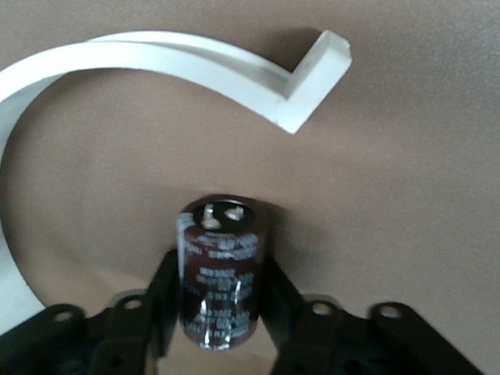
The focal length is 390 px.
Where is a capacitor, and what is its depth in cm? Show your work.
Pixel: (221, 229)
Opposite edges: (223, 195), (223, 349)
Span in the image = 349 − 195 = 154 px
Real span ≈ 5.2 cm
Depth = focal length × real span ÷ span in the image = 390 × 5.2 ÷ 154 = 13.2 cm
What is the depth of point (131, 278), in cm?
16.3
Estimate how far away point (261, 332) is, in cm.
16.4
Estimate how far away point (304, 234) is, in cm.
14.5
